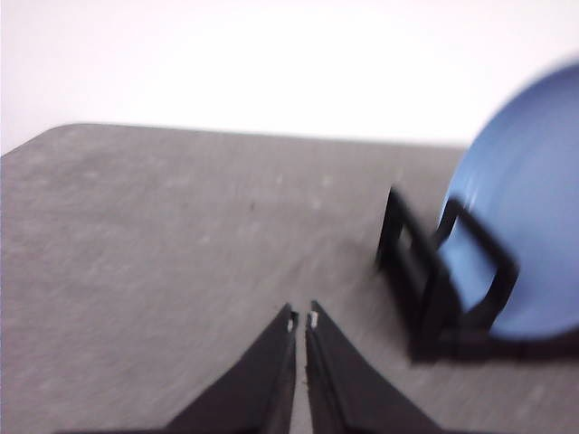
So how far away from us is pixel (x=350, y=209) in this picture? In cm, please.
approximately 49.2 cm
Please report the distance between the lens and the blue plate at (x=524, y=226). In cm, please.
approximately 32.8 cm
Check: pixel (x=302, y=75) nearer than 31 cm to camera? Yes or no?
no
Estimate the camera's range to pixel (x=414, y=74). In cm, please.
approximately 68.5 cm
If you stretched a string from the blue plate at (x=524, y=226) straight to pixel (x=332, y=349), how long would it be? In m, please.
approximately 0.290 m
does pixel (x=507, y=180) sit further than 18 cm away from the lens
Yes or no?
yes
